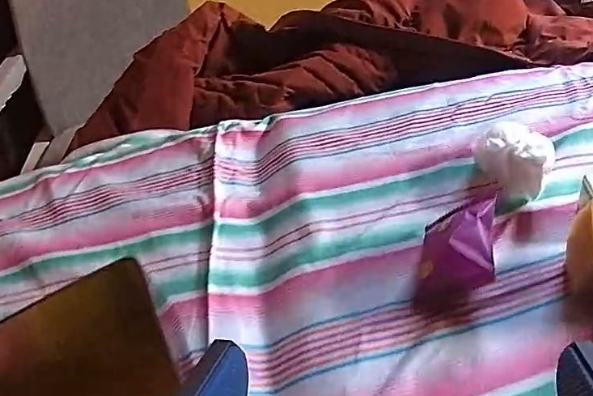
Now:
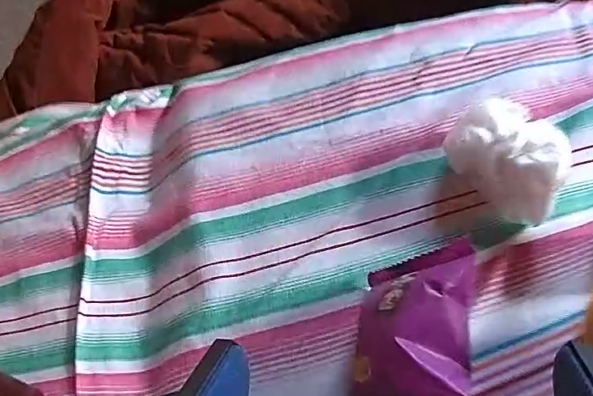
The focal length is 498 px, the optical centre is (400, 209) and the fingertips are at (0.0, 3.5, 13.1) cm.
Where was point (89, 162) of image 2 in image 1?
[209, 162]
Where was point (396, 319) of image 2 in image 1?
[449, 233]
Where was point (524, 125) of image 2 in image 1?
[525, 134]
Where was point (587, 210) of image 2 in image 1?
[568, 195]
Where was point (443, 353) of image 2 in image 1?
[478, 252]
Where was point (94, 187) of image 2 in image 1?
[216, 178]
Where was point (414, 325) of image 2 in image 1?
[460, 235]
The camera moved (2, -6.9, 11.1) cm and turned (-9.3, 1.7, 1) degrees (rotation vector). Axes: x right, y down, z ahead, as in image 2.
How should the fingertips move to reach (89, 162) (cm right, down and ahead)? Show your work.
In image 1: (209, 162)
Lens distortion: too large to triangulate
Depth ≈ 26.2 cm
Right of the camera ≈ -19.1 cm
Down from the camera ≈ -2.9 cm
From the fingertips = (right, down, depth) - fingertips = (-19.1, -2.9, 26.2) - (0.0, 3.5, 13.1) = (-19.1, -6.4, 13.1) cm
Between the fingers? no
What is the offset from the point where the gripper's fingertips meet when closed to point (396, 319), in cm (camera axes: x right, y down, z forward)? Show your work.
In image 1: (449, 233)
Lens distortion: small
With the camera's turn undone = (449, 233) rotated by (9.3, -1.7, -1) degrees = (434, 151)
Disparity in y = 151 - 319 = -168 px
Pixels from centre = 151 - 209 = -58 px
Depth = (focal length × move down - pixels from centre × move ahead) / disparity = (498 × (-6.9) - (-58) × 11.1) / (-168) = (-3436.2 - (-643.8)) / (-168) = -2792.4 / (-168) = 16.6 cm
Right of the camera = (x - centre x) × depth / focal length = (396 - 400) × 16.6 / 498 = -0.1 cm
Down from the camera = (y - centre y) × depth / focal length = (319 - 209) × 16.6 / 498 = 3.7 cm
From the fingertips = (right, down, depth) - fingertips = (-0.1, 3.7, 16.6) - (0.0, 3.5, 13.1) = (-0.1, 0.2, 3.5) cm
Between the fingers? no
